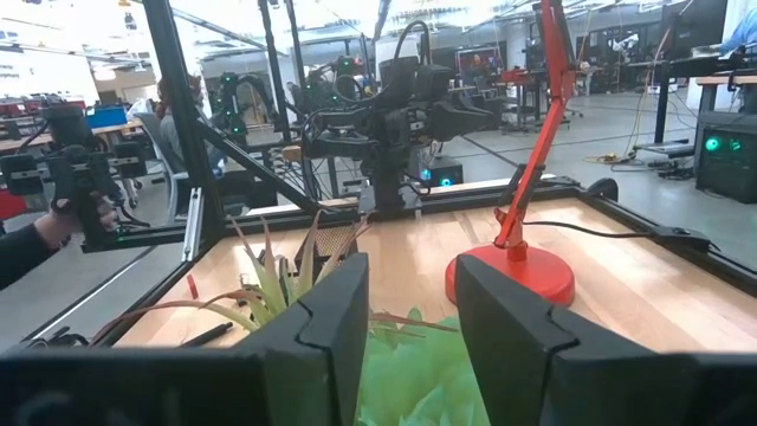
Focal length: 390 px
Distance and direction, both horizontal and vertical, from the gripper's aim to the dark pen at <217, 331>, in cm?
19.9 cm left and 23.1 cm down

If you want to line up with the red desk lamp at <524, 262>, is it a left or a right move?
right

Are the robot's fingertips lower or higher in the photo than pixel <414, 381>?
higher

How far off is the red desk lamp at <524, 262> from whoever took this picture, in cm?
46.7 cm

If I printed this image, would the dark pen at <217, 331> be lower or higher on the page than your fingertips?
lower

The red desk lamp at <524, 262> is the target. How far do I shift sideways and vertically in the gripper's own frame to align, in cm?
16.6 cm right and 16.5 cm down

